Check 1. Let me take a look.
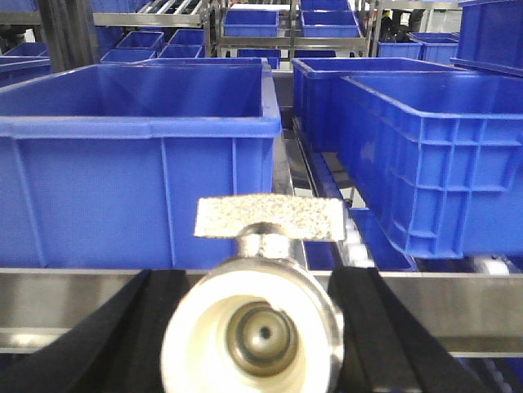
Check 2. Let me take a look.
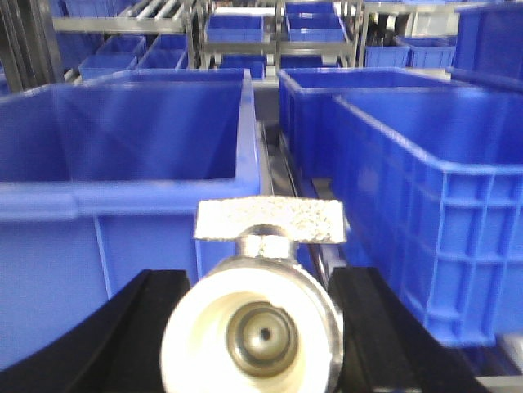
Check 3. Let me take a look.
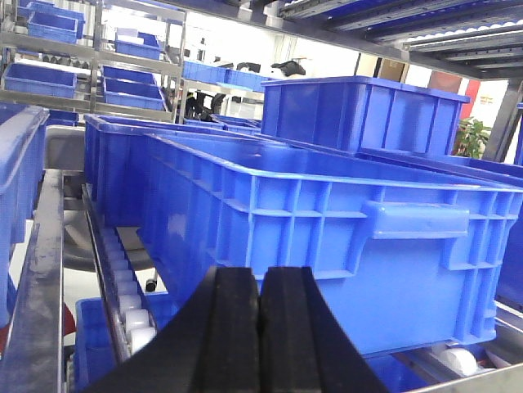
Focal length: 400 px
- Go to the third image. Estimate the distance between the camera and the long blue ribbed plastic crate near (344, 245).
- 331 mm
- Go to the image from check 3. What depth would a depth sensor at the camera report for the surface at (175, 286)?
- 429 mm
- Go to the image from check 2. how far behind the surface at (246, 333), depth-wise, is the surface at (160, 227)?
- 163 mm
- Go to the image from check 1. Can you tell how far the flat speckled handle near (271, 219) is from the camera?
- 101 mm
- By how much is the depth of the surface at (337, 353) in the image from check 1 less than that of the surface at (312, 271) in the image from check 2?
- 410 mm
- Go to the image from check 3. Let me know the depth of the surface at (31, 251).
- 439 mm
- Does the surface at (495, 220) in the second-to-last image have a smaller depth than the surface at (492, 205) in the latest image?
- yes
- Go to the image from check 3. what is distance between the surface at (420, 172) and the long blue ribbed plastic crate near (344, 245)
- 262 mm
